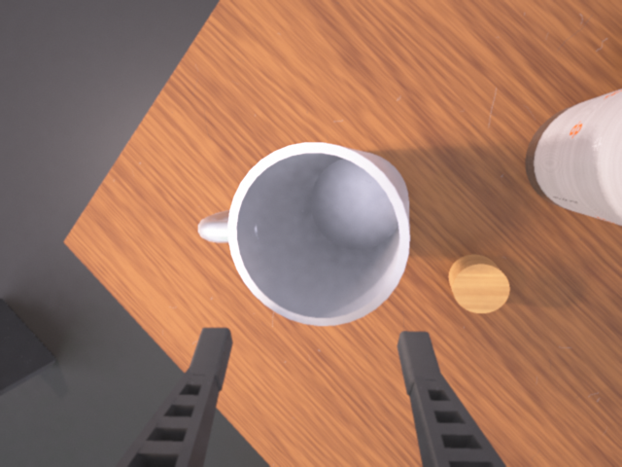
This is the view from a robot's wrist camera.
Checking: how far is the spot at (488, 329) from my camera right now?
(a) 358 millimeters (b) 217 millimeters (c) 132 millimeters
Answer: b
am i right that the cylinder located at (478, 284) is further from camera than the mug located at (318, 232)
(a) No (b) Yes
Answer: a
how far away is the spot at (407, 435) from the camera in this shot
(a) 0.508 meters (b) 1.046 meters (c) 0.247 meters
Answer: c
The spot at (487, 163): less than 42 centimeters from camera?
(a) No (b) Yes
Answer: b
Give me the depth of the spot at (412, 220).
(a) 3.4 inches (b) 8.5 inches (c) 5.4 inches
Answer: b
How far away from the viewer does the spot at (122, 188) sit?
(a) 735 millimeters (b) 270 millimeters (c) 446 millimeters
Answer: b
